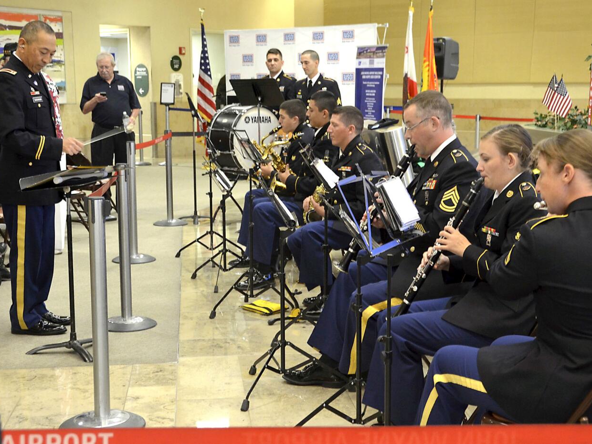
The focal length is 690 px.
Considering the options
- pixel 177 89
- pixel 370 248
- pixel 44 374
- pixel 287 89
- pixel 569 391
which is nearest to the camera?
pixel 569 391

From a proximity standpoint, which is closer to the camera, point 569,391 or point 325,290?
point 569,391

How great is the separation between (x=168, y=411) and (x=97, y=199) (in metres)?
1.09

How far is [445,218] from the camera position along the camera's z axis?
3.27 metres

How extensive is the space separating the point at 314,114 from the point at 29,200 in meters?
2.31

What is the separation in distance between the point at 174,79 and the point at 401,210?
494 inches

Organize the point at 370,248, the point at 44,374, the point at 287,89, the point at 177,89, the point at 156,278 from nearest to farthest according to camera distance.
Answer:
the point at 370,248 → the point at 44,374 → the point at 156,278 → the point at 287,89 → the point at 177,89

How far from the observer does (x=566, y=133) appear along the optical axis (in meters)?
2.20

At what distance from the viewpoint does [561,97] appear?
27.9ft

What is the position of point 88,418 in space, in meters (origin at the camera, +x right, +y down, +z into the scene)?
(-0.95, 0.90, 3.18)

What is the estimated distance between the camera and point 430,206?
11.6 feet

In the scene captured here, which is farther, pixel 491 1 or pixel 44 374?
pixel 491 1

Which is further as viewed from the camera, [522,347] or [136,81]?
[136,81]

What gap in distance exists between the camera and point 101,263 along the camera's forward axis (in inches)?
120

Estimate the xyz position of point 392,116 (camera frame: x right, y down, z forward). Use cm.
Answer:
(209, -228, 1498)

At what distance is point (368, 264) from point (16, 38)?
10.6m

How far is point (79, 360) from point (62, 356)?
0.13m

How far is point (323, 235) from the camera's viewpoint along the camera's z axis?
4.79m

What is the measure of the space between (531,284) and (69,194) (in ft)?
9.30

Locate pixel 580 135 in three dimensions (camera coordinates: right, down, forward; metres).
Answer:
(0.88, -0.27, 2.16)

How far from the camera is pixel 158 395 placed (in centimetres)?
355

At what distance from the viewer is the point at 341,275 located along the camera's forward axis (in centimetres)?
369

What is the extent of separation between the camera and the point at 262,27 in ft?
51.1
